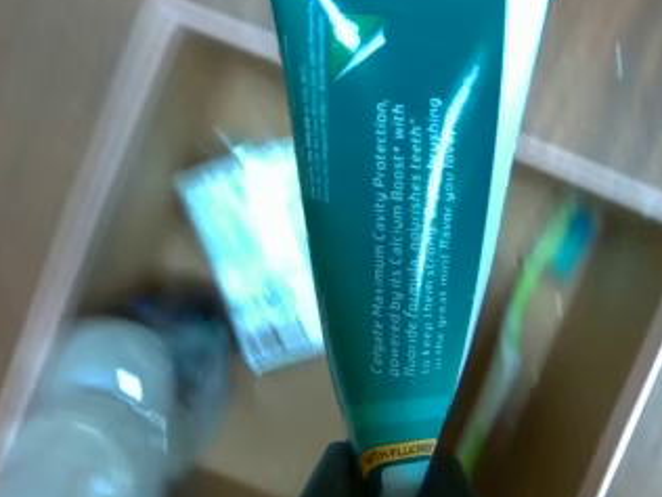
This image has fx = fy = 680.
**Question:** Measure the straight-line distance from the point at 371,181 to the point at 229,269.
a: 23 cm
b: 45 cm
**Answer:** a: 23 cm

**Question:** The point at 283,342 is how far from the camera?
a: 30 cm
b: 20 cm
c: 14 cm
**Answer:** a: 30 cm

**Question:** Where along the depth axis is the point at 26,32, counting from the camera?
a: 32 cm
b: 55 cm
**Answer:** a: 32 cm

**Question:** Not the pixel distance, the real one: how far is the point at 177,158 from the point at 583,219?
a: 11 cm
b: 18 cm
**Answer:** b: 18 cm

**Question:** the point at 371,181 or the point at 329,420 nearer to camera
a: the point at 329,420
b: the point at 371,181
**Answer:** b: the point at 371,181

